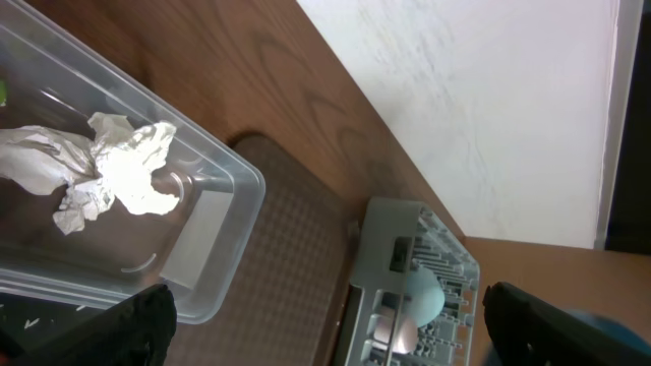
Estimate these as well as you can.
**How far must the arm move sideways so the gripper is aligned with the white tissue at [51, 158]? Answer in centimeters. Reply in plain English.**
Should be 18.7 centimetres left.

**Checking: how far is the white tissue at [51, 158] from my camera right now? Answer in centimeters. Reply in plain English.**
I'd estimate 22.2 centimetres.

